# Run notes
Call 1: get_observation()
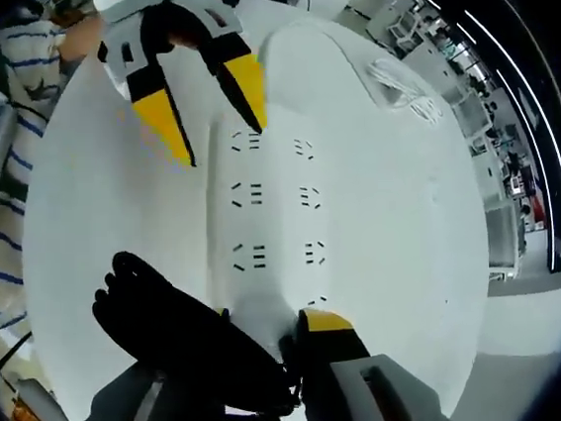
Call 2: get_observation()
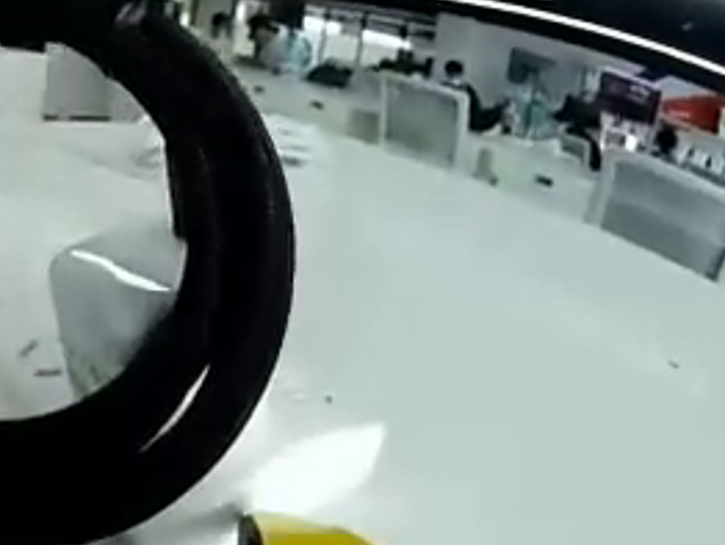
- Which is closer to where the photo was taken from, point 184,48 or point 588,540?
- Point 184,48.
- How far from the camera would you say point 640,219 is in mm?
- 1481 mm.
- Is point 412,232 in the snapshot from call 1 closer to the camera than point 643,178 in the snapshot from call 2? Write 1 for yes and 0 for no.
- 1
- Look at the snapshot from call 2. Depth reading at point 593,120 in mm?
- 4763 mm.
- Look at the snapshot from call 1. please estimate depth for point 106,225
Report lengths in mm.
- 131 mm.
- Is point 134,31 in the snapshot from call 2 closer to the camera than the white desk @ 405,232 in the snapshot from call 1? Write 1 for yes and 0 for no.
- 1
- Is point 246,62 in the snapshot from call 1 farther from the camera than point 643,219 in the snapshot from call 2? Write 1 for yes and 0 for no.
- 0
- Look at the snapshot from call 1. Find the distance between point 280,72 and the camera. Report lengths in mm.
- 251 mm.
